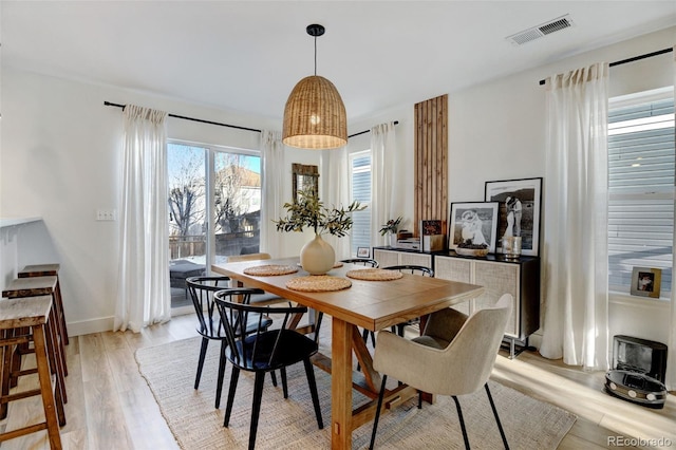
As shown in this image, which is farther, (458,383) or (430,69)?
(430,69)

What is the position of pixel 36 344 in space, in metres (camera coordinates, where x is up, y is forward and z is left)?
(-0.57, 1.58, 1.43)

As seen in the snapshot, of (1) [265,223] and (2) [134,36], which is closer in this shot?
(2) [134,36]

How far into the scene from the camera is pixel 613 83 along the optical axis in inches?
102

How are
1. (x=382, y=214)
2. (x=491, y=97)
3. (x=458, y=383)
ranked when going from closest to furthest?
(x=458, y=383), (x=491, y=97), (x=382, y=214)

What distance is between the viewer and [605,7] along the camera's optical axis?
2158mm

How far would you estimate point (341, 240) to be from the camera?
16.0 ft

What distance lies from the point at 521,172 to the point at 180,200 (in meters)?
3.71

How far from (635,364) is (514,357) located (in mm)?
777

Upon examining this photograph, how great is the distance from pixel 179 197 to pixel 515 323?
3.76 meters

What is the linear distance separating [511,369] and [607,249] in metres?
1.18

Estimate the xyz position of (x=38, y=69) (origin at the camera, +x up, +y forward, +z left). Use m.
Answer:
(1.42, 3.03, 2.73)

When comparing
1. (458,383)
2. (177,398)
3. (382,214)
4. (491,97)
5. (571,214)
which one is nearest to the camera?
(458,383)

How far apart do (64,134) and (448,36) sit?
3585 mm

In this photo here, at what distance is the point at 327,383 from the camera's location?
2346 millimetres

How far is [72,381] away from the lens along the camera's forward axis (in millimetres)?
2361

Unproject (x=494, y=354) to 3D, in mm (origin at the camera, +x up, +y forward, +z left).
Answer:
(-583, 1501, -707)

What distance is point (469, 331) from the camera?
1354 millimetres

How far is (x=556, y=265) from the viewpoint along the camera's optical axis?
2.78m

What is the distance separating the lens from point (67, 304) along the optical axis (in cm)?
326

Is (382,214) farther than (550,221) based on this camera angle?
Yes

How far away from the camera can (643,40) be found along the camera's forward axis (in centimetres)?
246

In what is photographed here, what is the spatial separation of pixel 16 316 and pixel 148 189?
2272 millimetres
